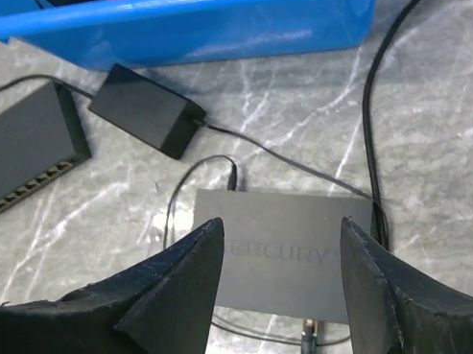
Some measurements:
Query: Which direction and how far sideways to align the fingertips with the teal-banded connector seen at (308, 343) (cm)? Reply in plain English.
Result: For the teal-banded connector seen at (308, 343): 1.7 cm to the right.
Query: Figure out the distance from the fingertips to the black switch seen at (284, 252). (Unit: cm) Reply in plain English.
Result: Estimated at 16.6 cm.
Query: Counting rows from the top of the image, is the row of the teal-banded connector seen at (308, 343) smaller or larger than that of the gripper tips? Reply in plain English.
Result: The row number is larger for the teal-banded connector seen at (308, 343).
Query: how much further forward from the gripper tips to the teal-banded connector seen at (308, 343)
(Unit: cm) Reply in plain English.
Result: It's 1.2 cm.
